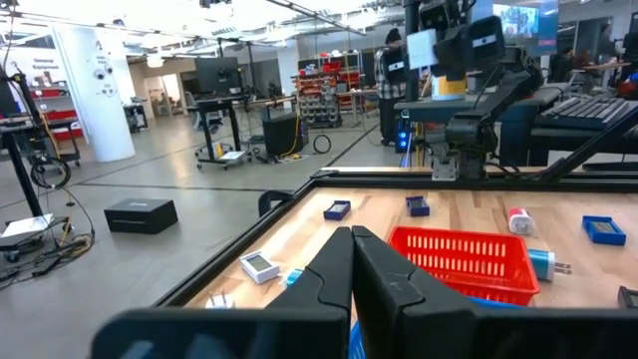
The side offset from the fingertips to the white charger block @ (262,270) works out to 4 inches to the left.
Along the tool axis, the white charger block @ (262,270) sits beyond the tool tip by 11 inches.
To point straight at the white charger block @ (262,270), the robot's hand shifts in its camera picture down.
